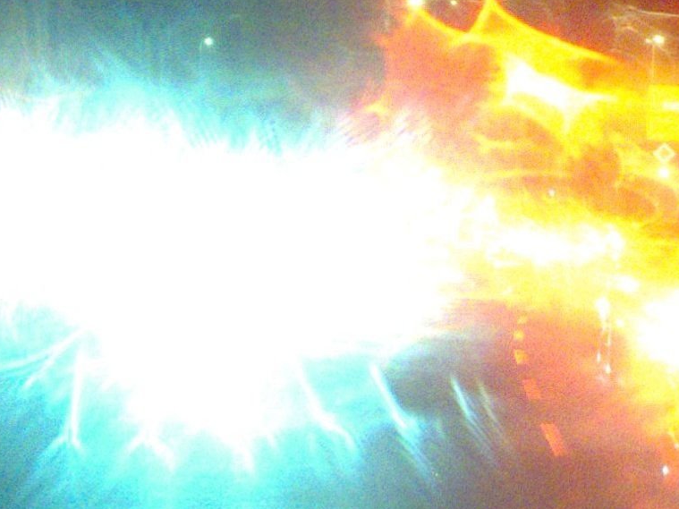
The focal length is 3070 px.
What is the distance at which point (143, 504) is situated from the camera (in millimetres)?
16233

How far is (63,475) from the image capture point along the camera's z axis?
17.5m

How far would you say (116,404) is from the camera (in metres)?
24.1

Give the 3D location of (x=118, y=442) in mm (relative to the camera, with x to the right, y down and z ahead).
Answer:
(-1427, 1207, 19942)

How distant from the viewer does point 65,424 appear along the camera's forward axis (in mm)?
21413

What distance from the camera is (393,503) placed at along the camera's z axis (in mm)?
16181

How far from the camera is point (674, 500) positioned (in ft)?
41.7

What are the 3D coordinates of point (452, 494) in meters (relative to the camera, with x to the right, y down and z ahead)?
(0.62, 1.30, 16.78)

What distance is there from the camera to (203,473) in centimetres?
1816

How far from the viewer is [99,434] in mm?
20612

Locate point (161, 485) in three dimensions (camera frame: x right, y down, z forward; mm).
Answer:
(-997, 1284, 17252)

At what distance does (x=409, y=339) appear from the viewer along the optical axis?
4756cm
